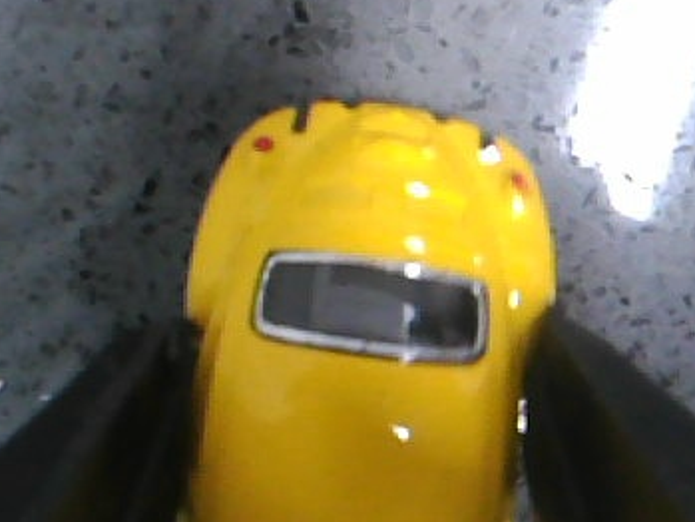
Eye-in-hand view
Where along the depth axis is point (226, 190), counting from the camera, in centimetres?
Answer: 12.3
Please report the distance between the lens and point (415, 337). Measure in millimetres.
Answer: 108
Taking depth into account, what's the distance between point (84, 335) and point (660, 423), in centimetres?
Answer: 8.8
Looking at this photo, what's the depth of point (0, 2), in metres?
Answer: 0.138
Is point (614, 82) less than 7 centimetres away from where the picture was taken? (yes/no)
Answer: No.
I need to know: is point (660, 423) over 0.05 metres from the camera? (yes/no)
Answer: Yes.
